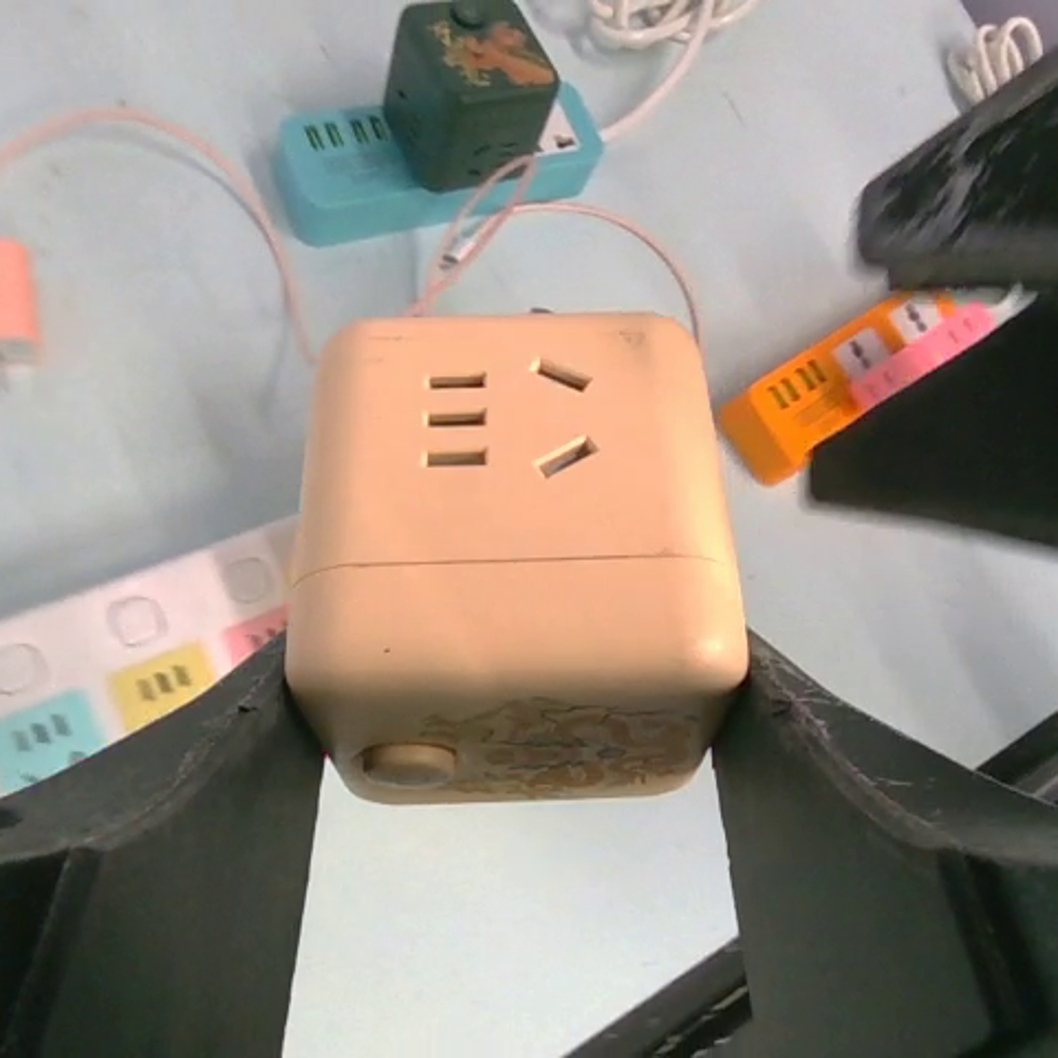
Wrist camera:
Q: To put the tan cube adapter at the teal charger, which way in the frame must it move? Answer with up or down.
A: Up.
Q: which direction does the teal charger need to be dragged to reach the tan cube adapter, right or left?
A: Right.
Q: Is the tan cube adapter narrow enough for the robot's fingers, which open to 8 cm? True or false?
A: True.
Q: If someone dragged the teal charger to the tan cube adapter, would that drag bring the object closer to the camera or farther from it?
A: Closer.
